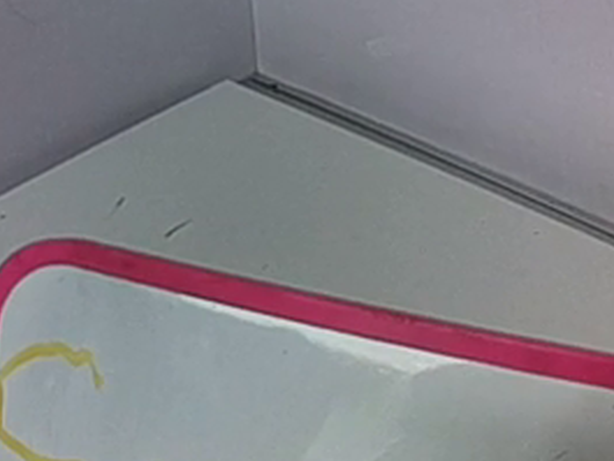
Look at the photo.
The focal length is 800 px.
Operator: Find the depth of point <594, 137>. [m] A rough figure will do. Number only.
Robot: 0.59
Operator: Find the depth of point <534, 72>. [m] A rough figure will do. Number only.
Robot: 0.60
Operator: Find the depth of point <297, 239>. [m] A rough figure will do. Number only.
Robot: 0.60
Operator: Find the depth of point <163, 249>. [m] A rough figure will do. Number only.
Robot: 0.60
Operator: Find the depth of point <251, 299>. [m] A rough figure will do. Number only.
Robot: 0.15
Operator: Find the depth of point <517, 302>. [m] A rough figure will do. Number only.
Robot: 0.52
